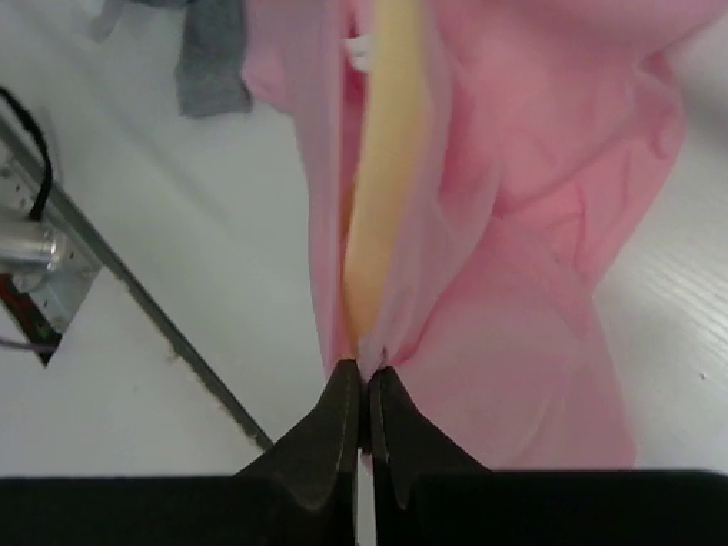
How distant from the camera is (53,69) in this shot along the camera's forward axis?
1.973 ft

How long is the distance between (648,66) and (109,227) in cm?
46.9

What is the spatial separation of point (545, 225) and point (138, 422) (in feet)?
1.26

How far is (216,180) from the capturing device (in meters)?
0.48

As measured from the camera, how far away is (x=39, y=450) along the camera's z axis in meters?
0.56

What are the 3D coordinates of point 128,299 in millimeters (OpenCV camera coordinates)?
(-215, 24, 515)

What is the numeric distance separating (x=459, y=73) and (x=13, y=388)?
54.4 cm

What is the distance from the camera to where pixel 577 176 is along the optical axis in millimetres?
327

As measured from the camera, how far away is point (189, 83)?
487 mm

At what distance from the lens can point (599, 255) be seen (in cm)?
32.6

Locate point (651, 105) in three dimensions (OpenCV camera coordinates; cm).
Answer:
(16.0, -9.4, 31.1)

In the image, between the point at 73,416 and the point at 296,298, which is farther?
the point at 73,416

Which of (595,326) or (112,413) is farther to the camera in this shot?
(112,413)

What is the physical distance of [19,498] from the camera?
0.108 feet

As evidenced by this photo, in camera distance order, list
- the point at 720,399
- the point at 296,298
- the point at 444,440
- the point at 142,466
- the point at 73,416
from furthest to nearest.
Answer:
1. the point at 73,416
2. the point at 142,466
3. the point at 296,298
4. the point at 720,399
5. the point at 444,440

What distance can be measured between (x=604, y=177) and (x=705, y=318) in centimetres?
9.6

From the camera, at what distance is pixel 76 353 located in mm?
542

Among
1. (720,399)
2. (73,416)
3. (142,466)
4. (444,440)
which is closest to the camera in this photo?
(444,440)

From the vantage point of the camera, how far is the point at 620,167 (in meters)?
0.32

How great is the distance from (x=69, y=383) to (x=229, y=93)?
1.046 ft

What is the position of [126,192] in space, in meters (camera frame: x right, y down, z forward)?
(-0.223, -0.076, 0.534)

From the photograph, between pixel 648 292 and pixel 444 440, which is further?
pixel 648 292

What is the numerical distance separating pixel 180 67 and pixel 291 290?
8.78 inches
